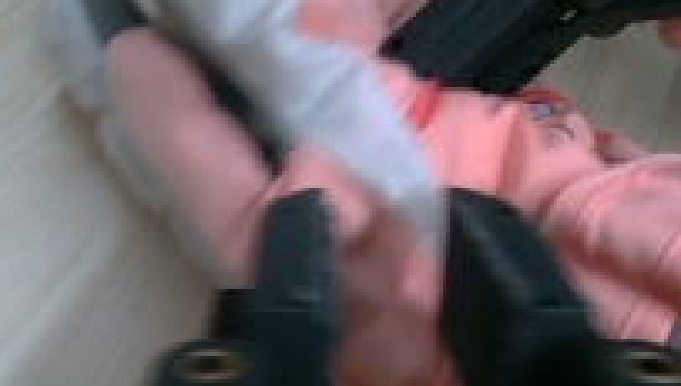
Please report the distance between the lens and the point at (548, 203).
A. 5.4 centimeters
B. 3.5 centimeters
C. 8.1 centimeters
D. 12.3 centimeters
D.
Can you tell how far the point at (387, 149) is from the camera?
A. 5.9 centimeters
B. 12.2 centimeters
B.
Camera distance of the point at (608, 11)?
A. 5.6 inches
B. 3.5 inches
A.
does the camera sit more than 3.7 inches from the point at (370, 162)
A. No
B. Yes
B.
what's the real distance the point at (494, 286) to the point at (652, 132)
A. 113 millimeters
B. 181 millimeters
B.
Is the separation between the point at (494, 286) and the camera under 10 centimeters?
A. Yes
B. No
A.
